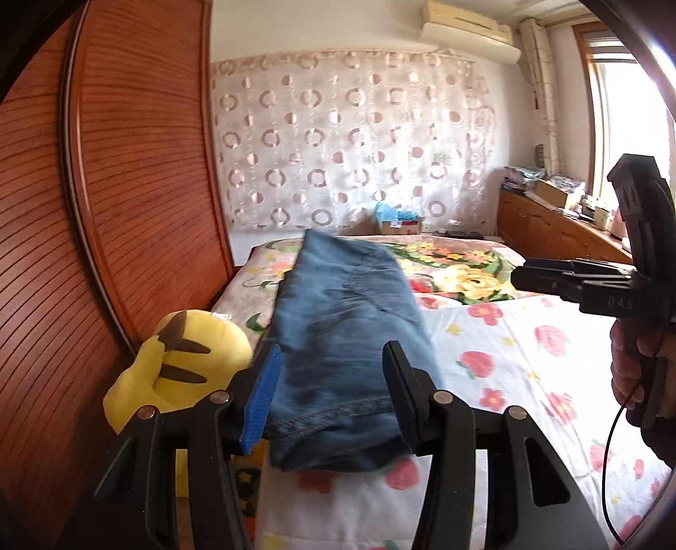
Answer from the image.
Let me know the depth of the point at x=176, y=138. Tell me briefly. 0.63 m, roughly.
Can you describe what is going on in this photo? A black gripper is in front of a bed where a piece of blue denim clothing lies or is being held up. A hand on the right holds a second black gripper device. The bedroom also has a reddish-brown ribbed wardrobe, patterned curtains and a bright window.
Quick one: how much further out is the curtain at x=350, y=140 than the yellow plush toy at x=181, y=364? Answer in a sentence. The gap is 1.24 m.
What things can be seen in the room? There is a bed with flowered bedding, blue denim, a yellow plush toy, a wooden wardrobe, curtains, an air conditioner, a window and black grippers.
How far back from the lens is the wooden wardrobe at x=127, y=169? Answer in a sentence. The wooden wardrobe at x=127, y=169 sits about 0.44 m away.
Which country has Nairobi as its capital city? Nairobi is the capital of Kenya.
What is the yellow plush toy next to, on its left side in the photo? The wooden wardrobe
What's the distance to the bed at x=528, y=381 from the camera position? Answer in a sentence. Its depth is about 0.24 m.
